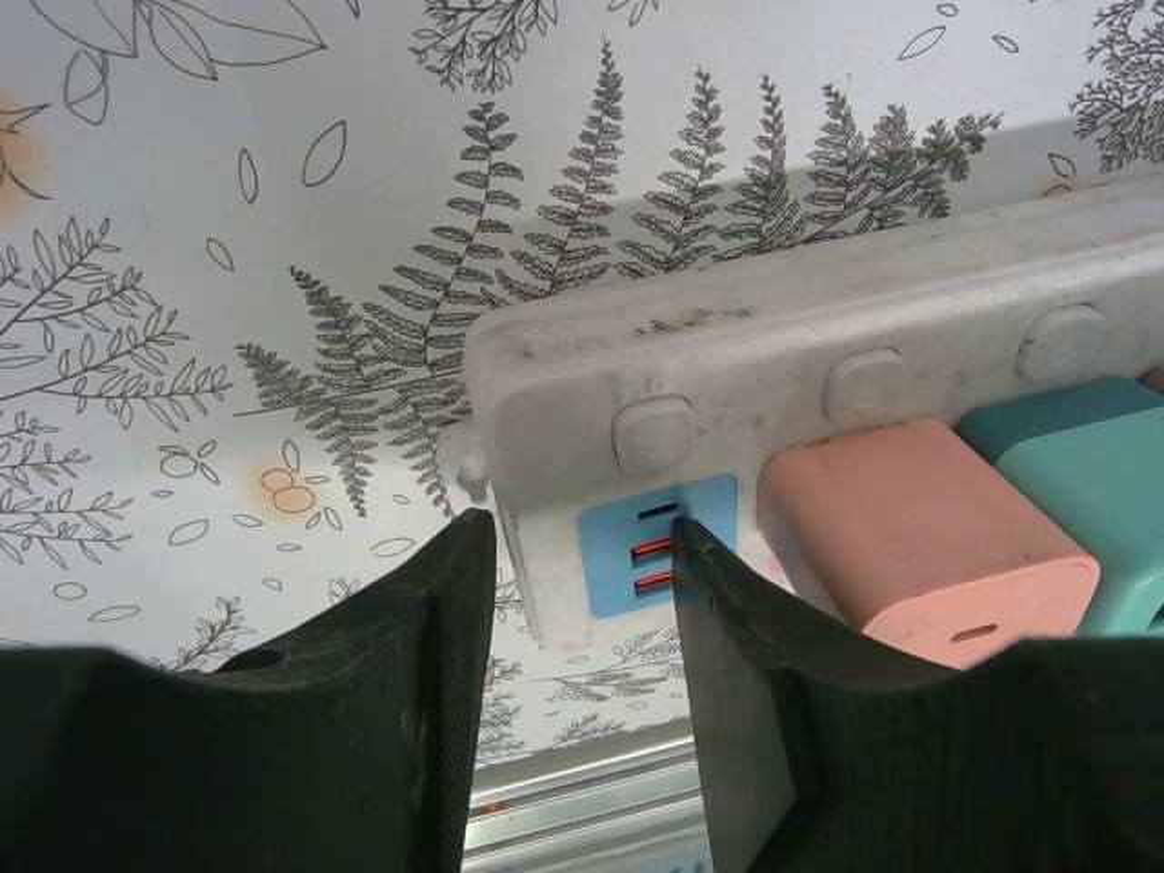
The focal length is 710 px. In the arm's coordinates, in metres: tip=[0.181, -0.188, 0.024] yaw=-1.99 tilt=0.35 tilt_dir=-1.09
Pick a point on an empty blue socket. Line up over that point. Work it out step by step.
Empty blue socket: at (641, 535)
Where the gripper would land: (581, 527)
Gap right in the image ≈ 0.011 m
Gap up in the image ≈ 0.002 m
Image right, in the arm's axes = (cos(yaw), sin(yaw)) = (cos(-1.99), sin(-1.99)) = (-0.407, -0.913)
Image up, in the arm's axes = (-sin(yaw), cos(yaw)) = (0.913, -0.407)
Move = gap right · image right + gap up · image up = 0.011 · (-0.407, -0.913) + 0.002 · (0.913, -0.407) = (-0.003, -0.011) m
Goal = tip + move = (0.181, -0.188) + (-0.003, -0.011) = (0.178, -0.199) m
Distance to move = √((-0.003)² + (-0.011)²) = 0.011 m
Lined up already (within 0.02 m)? 0.011 < 0.02, so yes
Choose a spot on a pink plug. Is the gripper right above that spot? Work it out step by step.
Pink plug: at (919, 535)
Where the gripper would land: (581, 527)
Gap right in the image ≈ 0.051 m
Gap up in the image ≈ 0.019 m
Image right, in the arm's axes = (cos(yaw), sin(yaw)) = (cos(-1.99), sin(-1.99)) = (-0.407, -0.913)
Image up, in the arm's axes = (-sin(yaw), cos(yaw)) = (0.913, -0.407)
Move = gap right · image right + gap up · image up = 0.051 · (-0.407, -0.913) + 0.019 · (0.913, -0.407) = (-0.003, -0.054) m
Goal = tip + move = (0.181, -0.188) + (-0.003, -0.054) = (0.178, -0.242) m
Distance to move = √((-0.003)² + (-0.054)²) = 0.054 m
Lined up (within 0.02 m)? 0.054 ≥ 0.02, so no
